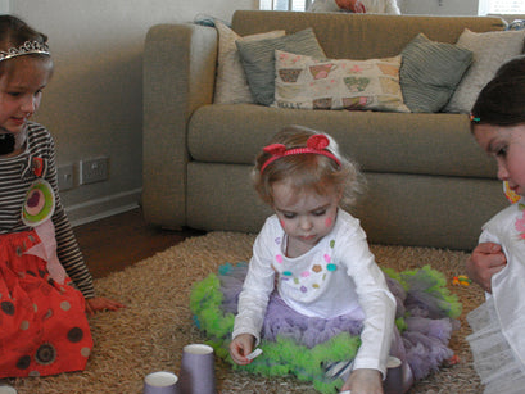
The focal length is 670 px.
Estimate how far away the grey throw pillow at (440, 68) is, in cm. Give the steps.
Opposite edges: (422, 33), (422, 113)
Actual span: about 32.4 cm
Span in the image = 113 - 33 = 80 px
Depth = focal length * actual span / span in the image = 670 * 32.4 / 80 = 271.4 cm
